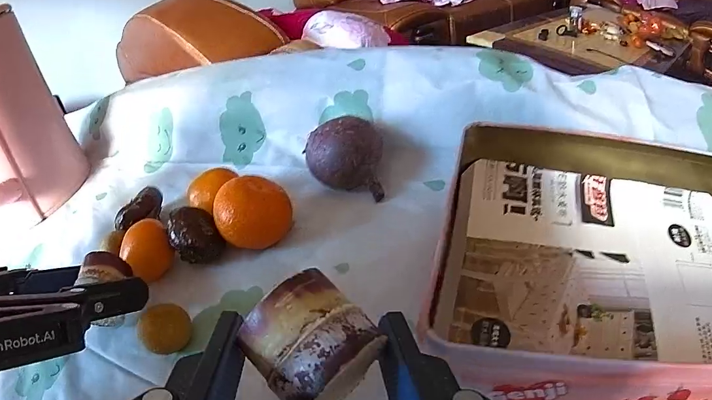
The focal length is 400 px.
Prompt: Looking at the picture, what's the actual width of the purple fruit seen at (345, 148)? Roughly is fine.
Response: The purple fruit seen at (345, 148): about 47 millimeters.

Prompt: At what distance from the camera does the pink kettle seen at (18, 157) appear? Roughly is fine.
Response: 304 millimeters from the camera.

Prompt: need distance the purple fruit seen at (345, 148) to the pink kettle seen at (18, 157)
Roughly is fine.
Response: That's roughly 303 millimeters.

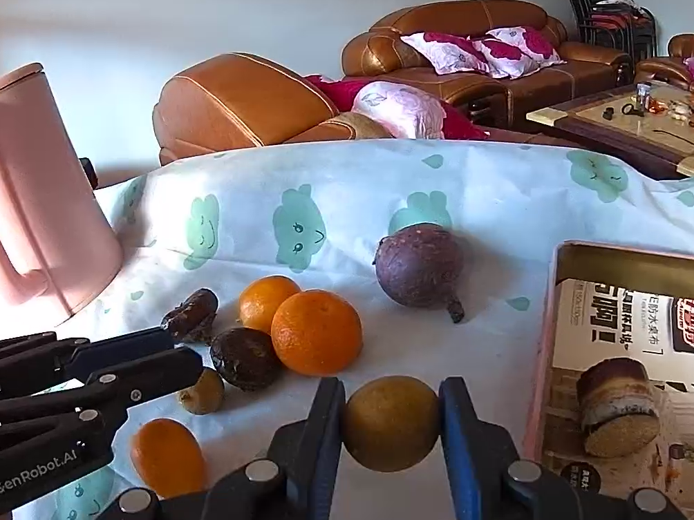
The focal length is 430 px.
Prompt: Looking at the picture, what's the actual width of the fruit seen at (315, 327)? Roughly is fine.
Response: The fruit seen at (315, 327): about 46 millimeters.

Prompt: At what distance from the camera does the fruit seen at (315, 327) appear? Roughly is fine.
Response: 204 millimeters from the camera.

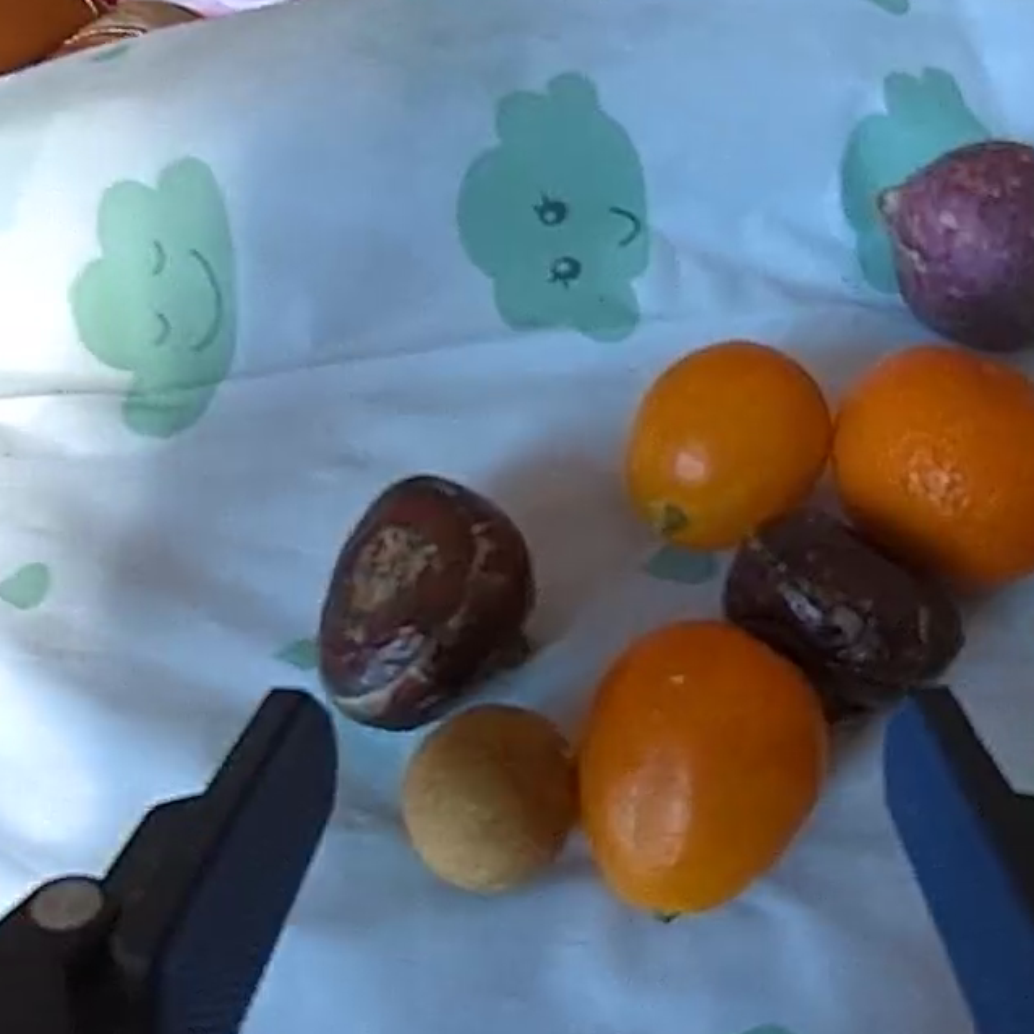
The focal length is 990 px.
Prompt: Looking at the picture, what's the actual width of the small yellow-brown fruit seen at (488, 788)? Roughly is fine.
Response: The small yellow-brown fruit seen at (488, 788): about 24 millimeters.

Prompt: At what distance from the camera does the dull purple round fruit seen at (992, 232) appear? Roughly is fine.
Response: 196 millimeters from the camera.

